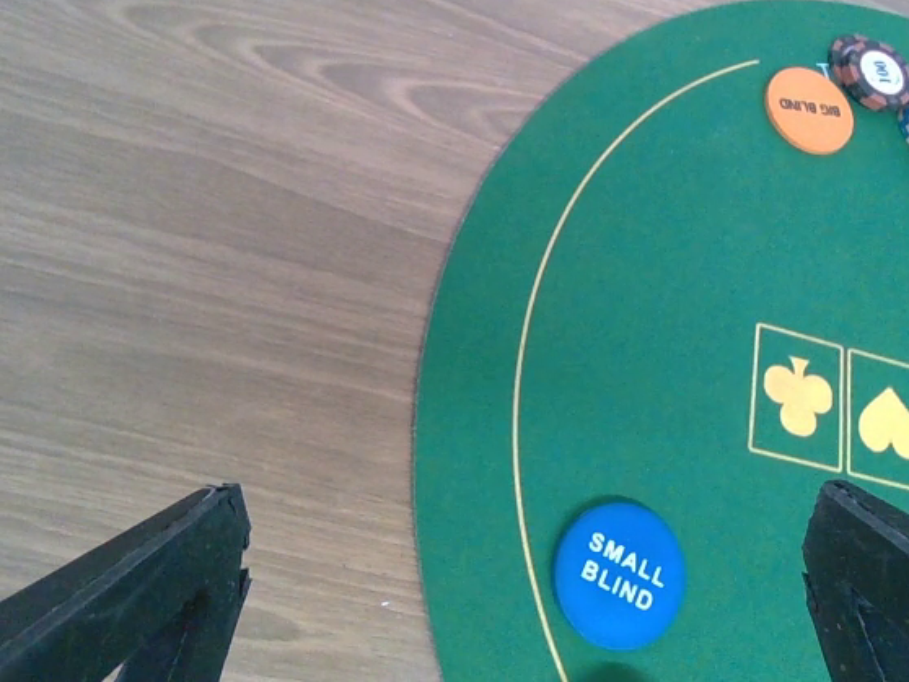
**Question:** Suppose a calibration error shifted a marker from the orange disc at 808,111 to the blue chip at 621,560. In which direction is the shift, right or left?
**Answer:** left

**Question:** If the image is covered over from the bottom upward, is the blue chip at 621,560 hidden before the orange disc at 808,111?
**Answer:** yes

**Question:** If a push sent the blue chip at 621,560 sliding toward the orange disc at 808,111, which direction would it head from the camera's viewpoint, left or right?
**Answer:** right

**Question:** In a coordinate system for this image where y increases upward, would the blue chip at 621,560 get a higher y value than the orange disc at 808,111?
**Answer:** no

